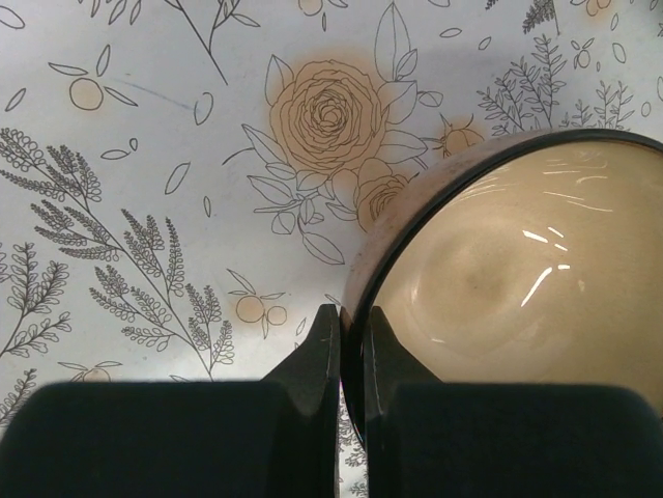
Query: Which is at a greater distance from the camera, the spot at pixel 497,153 or the spot at pixel 135,27?
Result: spot at pixel 135,27
Query: From the viewpoint of this shot, is the spot at pixel 380,79 under 100mm away? Yes or no?
Result: No
Query: I'd like to know the distance between the spot at pixel 23,383 and the spot at pixel 500,229. I need it in millimeters. No need to be exact. Just the number.
Result: 183
Query: Okay, how far behind the spot at pixel 623,189 does the spot at pixel 500,229 sit? I need it in millimeters. No need to be exact. Just the number.
Result: 30
